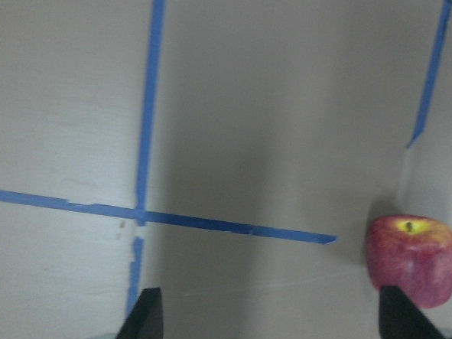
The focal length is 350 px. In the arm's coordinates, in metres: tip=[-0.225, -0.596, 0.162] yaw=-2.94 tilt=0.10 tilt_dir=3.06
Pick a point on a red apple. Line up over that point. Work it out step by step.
Red apple: pixel (412, 251)
Spot straight below the gripper: (238, 203)
Offset right in the image ≈ 0.131 m
Offset up in the image ≈ -0.028 m
Image right, in the arm's axes = (cos(yaw), sin(yaw)) = (cos(-2.94), sin(-2.94)) = (-0.980, -0.200)
Image up, in the arm's axes = (-sin(yaw), cos(yaw)) = (0.200, -0.980)
Move = offset right × image right + offset up × image up = 0.131 × (-0.980, -0.200) + (-0.028) × (0.200, -0.980) = (-0.134, 0.001) m
Target = tip + move = (-0.225, -0.596) + (-0.134, 0.001) = (-0.359, -0.595) m
Length of the move = √((-0.134)² + 0.001²) = 0.134 m
Lined up before moving (within 0.02 m)? 0.134 ≥ 0.02, so no
